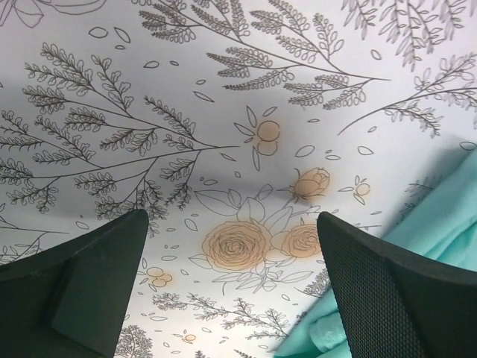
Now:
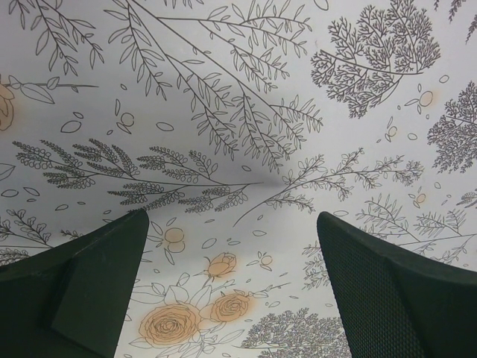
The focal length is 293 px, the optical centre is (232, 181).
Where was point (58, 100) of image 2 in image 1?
out of view
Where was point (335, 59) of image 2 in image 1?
out of view
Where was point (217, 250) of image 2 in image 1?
[311, 162]
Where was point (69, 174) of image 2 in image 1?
[168, 20]
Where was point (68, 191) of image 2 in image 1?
[163, 43]
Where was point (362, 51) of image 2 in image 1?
out of view
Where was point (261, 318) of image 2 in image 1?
hidden
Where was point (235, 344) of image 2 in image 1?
[298, 286]
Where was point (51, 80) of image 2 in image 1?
out of view
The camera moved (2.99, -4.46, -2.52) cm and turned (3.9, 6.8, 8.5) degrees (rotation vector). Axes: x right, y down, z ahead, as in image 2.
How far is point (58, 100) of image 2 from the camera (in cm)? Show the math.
Same point in image 1: out of view, so can't triangulate
Depth by eye ≈ 11.9 cm
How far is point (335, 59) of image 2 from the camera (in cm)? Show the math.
Same point in image 1: out of view, so can't triangulate
Depth by eye ≈ 14.3 cm
